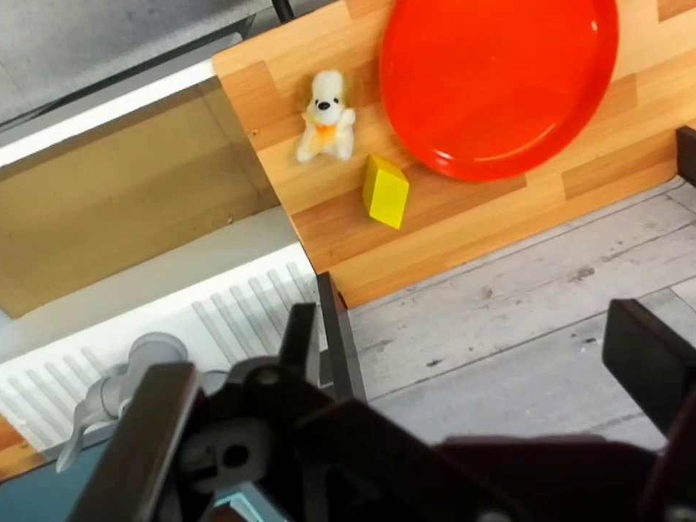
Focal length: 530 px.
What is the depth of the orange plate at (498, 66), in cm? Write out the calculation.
Physical size ≈ 16.8 cm
Opposite edges: (381, 90), (605, 90)
Size in pixels = 605 - 381 = 224 px
Depth = focal length × physical size / size in pixels = 530 × 16.8 / 224 = 39.8 cm
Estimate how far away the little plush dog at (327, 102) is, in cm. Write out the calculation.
Physical size ≈ 5.8 cm
Opposite edges: (324, 152), (329, 70)
Size in pixels = √((329 - 324)² + (152 - 70)²) = 82 px
Depth = focal length × physical size / size in pixels = 530 × 5.8 / 82 = 37.5 cm
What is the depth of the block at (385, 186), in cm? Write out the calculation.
Physical size ≈ 4.2 cm
Opposite edges: (378, 220), (391, 164)
Size in pixels = √((391 - 378)² + (220 - 164)²) = 57 px
Depth = focal length × physical size / size in pixels = 530 × 4.2 / 57 = 39.1 cm
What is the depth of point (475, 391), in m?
0.363
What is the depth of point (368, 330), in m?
0.452
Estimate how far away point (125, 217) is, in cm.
53.1
